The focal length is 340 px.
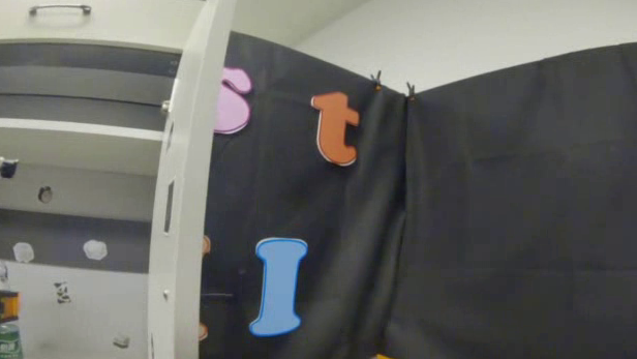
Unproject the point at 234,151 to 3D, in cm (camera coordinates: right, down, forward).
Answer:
(-20.6, -8.2, 80.7)

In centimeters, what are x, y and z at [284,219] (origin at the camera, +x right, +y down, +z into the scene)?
(-8.6, 11.7, 84.5)

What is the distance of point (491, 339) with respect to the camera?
685 millimetres

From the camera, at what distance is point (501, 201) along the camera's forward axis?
83.8 centimetres

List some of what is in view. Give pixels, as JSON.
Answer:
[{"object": "bottle", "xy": [1, 333]}]

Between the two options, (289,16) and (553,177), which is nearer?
(553,177)

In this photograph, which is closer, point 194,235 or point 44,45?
point 194,235

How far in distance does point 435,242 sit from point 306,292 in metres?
0.425

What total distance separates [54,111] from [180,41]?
0.367m

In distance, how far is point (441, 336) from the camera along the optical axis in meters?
0.800

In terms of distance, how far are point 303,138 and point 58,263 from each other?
71.7 cm

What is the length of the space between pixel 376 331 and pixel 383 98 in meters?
0.908

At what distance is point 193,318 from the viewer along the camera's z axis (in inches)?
6.31

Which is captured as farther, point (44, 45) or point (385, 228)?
point (385, 228)

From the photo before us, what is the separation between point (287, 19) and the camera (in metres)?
2.205

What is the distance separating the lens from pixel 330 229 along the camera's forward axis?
3.043 ft

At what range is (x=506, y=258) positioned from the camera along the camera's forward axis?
762 mm

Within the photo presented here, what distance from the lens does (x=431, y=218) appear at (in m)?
0.994
